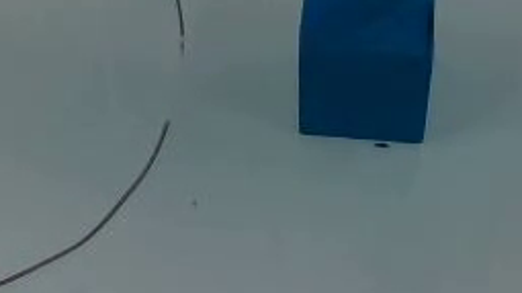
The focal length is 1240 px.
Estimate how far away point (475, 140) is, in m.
0.479
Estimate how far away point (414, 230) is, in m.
0.452
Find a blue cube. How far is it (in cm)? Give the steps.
Pixel: (365, 48)
Edges: (300, 48), (433, 56)
Apparent size = √((433 − 300)² + (56 − 48)²) = 133 px
Physical size ≈ 4.7 cm
Distance from the camera = focal length × physical size / apparent size = 1240 × 4.7 / 133 = 43.8 cm
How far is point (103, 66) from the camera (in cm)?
51.3
